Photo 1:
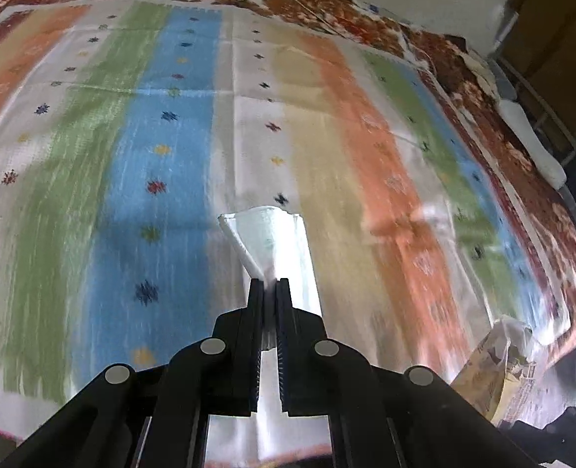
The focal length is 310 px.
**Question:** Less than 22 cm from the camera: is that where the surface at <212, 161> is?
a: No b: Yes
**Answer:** a

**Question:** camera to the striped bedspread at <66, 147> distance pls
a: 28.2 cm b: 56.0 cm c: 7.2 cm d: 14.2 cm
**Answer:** a

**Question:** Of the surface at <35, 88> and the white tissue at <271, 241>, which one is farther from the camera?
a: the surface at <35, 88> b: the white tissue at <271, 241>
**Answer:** a

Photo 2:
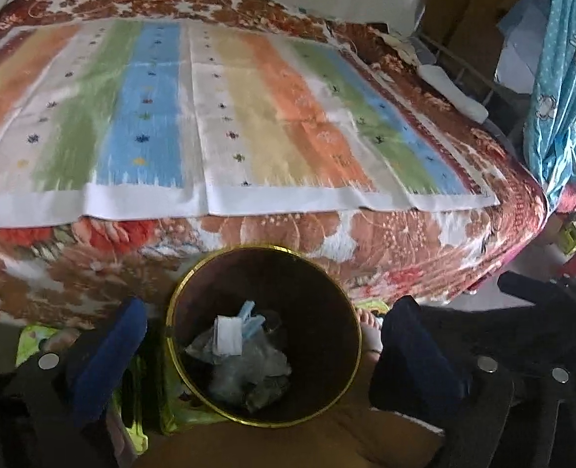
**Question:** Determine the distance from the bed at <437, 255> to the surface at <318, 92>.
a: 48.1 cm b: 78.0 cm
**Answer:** a

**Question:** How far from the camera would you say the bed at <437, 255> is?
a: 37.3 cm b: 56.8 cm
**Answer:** b

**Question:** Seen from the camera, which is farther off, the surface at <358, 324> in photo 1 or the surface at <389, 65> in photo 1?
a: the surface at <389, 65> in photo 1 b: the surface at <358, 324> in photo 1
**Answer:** a

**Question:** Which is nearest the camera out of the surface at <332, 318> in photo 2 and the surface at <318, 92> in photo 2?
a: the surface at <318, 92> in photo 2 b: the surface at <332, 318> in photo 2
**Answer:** b

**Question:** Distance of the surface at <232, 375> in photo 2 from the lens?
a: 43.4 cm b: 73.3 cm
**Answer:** a

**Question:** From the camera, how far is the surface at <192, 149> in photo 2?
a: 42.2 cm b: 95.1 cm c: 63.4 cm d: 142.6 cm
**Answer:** a

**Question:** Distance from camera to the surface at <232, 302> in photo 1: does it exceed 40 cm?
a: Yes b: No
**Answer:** b

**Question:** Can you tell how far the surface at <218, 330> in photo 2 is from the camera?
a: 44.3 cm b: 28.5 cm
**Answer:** a

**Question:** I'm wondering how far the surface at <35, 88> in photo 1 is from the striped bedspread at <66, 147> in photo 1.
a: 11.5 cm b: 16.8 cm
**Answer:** b

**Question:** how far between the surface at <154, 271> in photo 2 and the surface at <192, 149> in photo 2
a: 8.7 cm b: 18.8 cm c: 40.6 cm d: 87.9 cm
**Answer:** b

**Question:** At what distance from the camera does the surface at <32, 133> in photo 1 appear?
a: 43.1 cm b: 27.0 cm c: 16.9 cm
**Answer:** b

